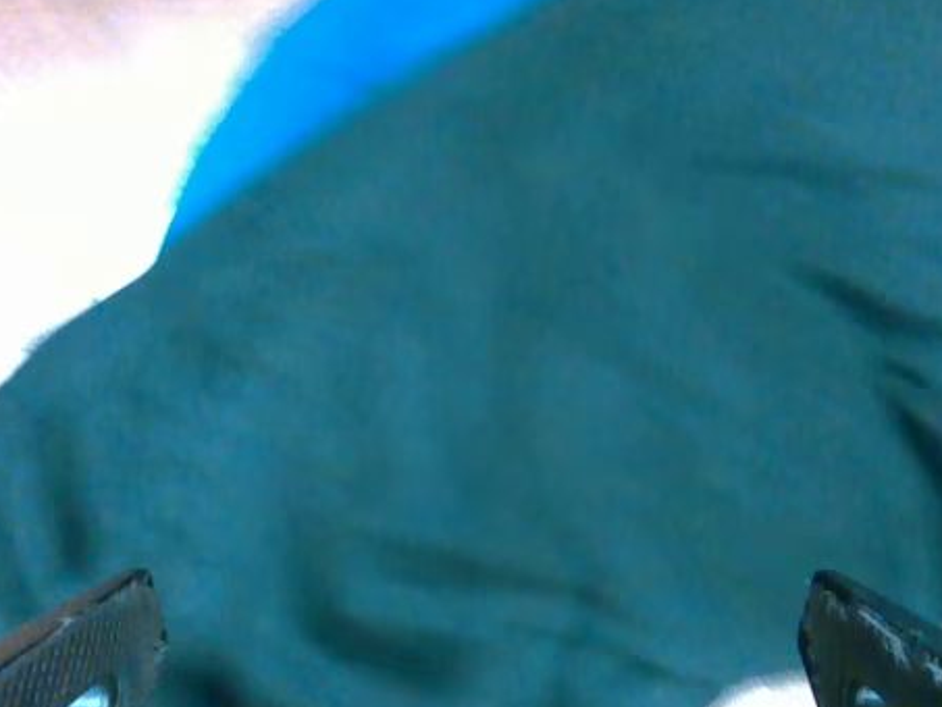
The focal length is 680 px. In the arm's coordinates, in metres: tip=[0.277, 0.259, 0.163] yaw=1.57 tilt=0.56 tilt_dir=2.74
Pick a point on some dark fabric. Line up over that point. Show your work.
Dark fabric: at (660, 331)
Going straight down, the gripper lands at: (390, 486)
Offset right in the image ≈ 0.097 m
Offset up in the image ≈ 0.055 m
Image right, in the arm's axes = (cos(yaw), sin(yaw)) = (cos(1.57), sin(1.57)) = (0.001, 1.000)
Image up, in the arm's axes = (-sin(yaw), cos(yaw)) = (-1.000, 0.001)
Move = offset right × image right + offset up × image up = 0.097 × (0.001, 1.000) + 0.055 × (-1.000, 0.001) = (-0.055, 0.097) m
New position = tip + move = (0.277, 0.259) + (-0.055, 0.097) = (0.222, 0.356) m
Distance to move = √((-0.055)² + 0.097²) = 0.112 m
Lined up before the move (within 0.02 m)? 0.112 ≥ 0.02, so no
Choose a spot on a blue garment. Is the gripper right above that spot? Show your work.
Blue garment: at (369, 34)
Going straight down, the gripper lands at: (390, 486)
Offset right in the image ≈ -0.009 m
Offset up in the image ≈ 0.165 m
Image right, in the arm's axes = (cos(yaw), sin(yaw)) = (cos(1.57), sin(1.57)) = (0.001, 1.000)
Image up, in the arm's axes = (-sin(yaw), cos(yaw)) = (-1.000, 0.001)
Move = offset right × image right + offset up × image up = -0.009 × (0.001, 1.000) + 0.165 × (-1.000, 0.001) = (-0.165, -0.009) m
New position = tip + move = (0.277, 0.259) + (-0.165, -0.009) = (0.112, 0.250) m
Distance to move = √((-0.165)² + (-0.009)²) = 0.165 m
Lined up (within 0.02 m)? 0.165 ≥ 0.02, so no
